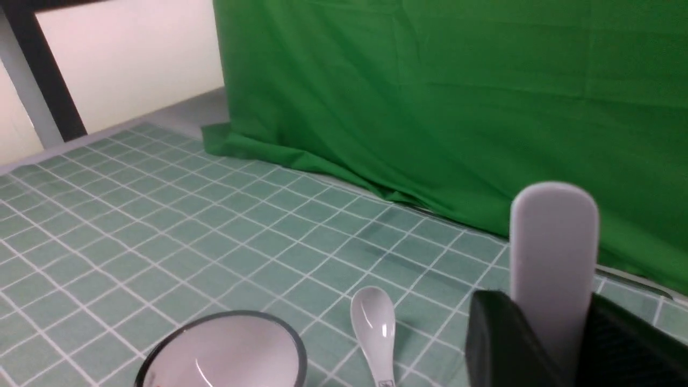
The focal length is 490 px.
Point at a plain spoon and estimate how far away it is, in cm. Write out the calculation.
Location: (373, 323)
Endpoints: (356, 336), (394, 336)
Size in pixels = 394 - 356 = 38 px
True size ≈ 3.2 cm
Distance from the camera = focal length × true size / size in pixels = 490 × 3.2 / 38 = 41.3 cm
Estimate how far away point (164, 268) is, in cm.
51.3
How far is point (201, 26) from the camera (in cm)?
103.3
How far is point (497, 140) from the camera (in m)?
0.517
